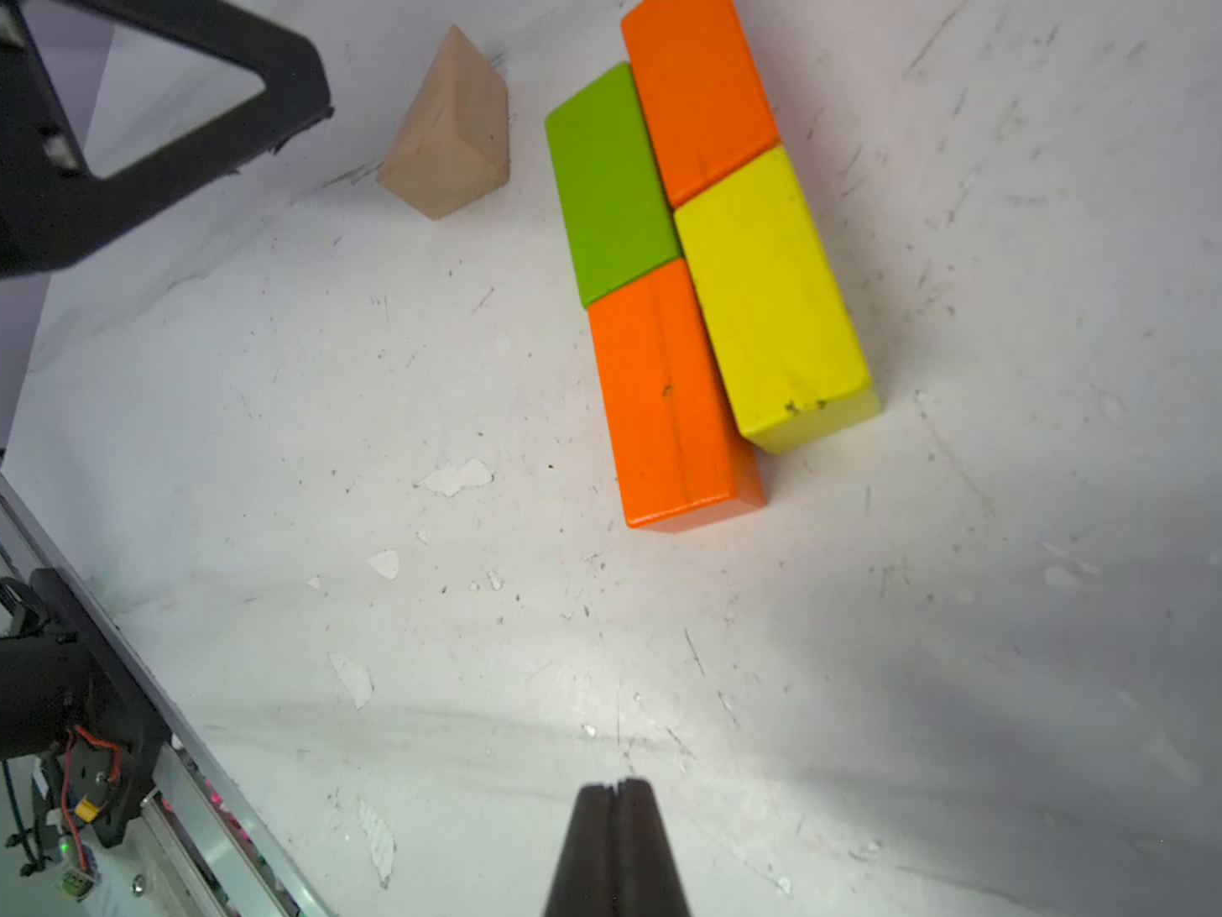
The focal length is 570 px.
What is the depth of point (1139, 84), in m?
0.126
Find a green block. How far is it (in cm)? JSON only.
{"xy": [605, 170], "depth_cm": 15.8}
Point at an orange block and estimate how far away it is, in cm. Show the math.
Position in the image: (683, 456)
Edges: (607, 413), (720, 384)
Size in pixels = √((720 − 607)² + (413 − 384)²) = 117 px
Physical size ≈ 3.0 cm
Distance = focal length × physical size ÷ size in pixels = 570 × 3.0 ÷ 117 = 14.6 cm
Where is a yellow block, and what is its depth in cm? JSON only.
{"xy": [796, 372], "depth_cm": 12.6}
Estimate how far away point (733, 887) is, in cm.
15.0
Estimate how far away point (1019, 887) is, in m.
0.122
